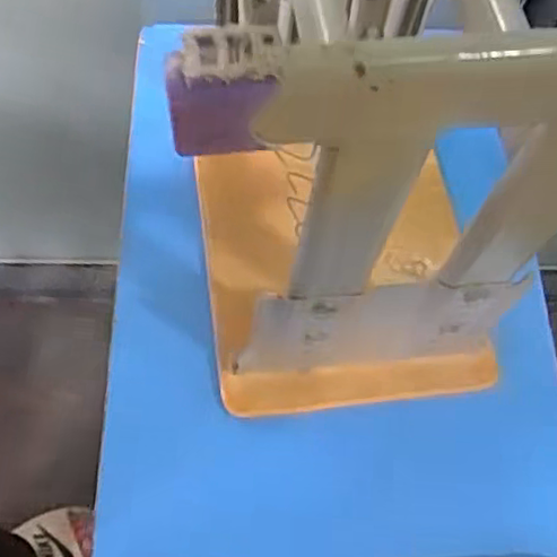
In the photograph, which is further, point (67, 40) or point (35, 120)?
point (35, 120)

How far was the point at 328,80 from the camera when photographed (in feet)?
0.830

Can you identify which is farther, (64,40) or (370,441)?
(64,40)

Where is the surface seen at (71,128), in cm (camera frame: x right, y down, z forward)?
(-25.8, -18.8, 86.0)

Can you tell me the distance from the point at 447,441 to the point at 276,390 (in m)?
0.147

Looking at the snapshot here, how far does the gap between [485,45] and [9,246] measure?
115.5cm

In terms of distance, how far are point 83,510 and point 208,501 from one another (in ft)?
2.281

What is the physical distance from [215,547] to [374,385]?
18.0 cm

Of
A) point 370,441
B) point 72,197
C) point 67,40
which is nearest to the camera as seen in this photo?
point 370,441

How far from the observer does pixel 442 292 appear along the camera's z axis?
461 mm

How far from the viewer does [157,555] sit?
1.863ft

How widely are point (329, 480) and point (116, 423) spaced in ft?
0.607

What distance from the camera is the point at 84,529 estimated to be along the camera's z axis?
1.172 metres

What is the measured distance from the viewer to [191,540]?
57.7cm

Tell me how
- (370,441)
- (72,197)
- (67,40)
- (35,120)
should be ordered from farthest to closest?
(72,197), (35,120), (67,40), (370,441)

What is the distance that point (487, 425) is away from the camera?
60.4cm

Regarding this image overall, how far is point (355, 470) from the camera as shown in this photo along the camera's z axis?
605 millimetres

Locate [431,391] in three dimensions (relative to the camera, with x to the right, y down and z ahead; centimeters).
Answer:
(12.6, 9.2, 61.2)

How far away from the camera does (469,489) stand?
23.32 inches

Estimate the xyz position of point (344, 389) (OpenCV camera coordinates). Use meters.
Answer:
(0.052, 0.089, 0.601)

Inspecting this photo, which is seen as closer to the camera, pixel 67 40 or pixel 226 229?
pixel 226 229

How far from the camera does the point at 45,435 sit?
127.6 centimetres

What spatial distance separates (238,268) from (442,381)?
0.199 metres
